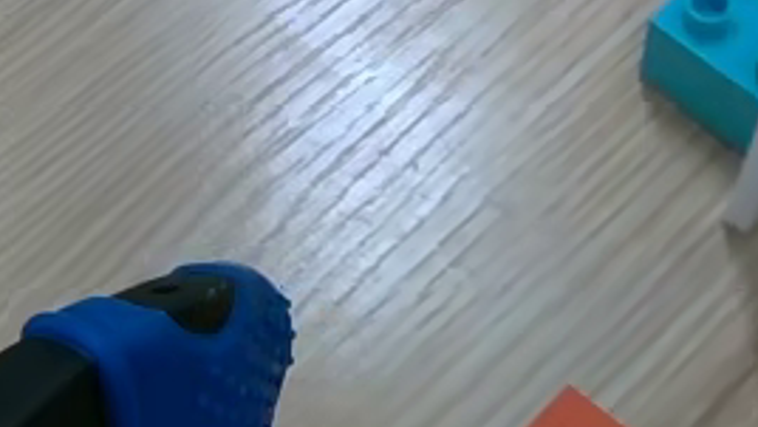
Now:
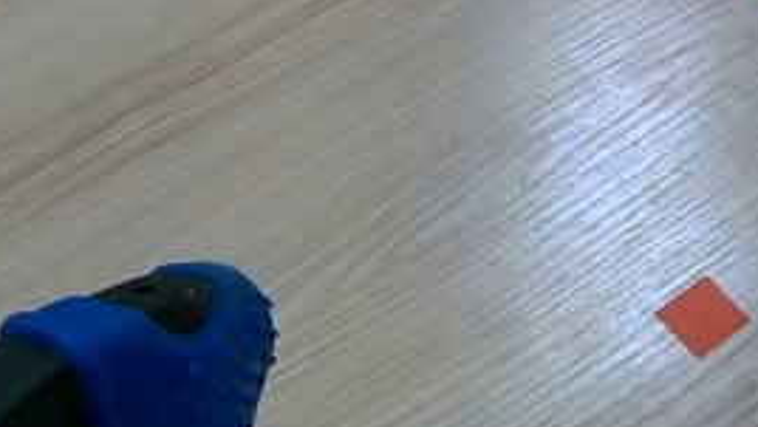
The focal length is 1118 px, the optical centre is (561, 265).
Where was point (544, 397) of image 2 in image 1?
out of view
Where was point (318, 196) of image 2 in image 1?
out of view
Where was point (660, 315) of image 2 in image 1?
out of view
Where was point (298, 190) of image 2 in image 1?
out of view
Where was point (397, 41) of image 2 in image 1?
out of view
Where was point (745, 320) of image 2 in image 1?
out of view
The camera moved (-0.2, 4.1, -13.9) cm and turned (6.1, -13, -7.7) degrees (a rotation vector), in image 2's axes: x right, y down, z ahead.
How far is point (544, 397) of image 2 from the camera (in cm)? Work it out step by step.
In image 1: out of view, so can't triangulate
Depth by eye ≈ 31.5 cm
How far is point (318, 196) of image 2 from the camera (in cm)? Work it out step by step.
In image 1: out of view, so can't triangulate
Depth by eye ≈ 34.9 cm
